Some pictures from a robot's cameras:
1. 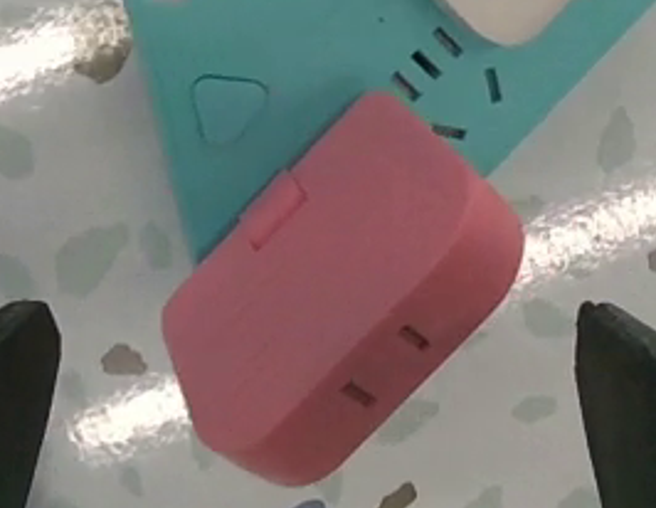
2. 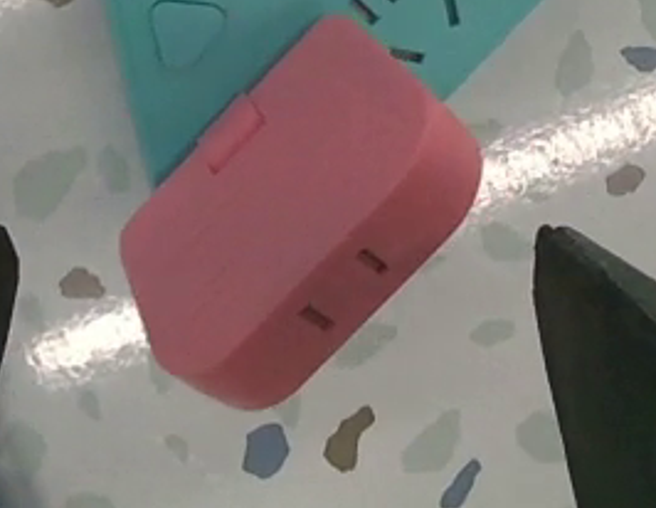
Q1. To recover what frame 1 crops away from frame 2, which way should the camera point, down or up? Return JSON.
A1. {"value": "down"}

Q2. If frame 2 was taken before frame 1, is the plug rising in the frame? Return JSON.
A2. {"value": "no"}

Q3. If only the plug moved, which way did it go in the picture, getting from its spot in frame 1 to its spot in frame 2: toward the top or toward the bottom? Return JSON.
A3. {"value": "toward the top"}

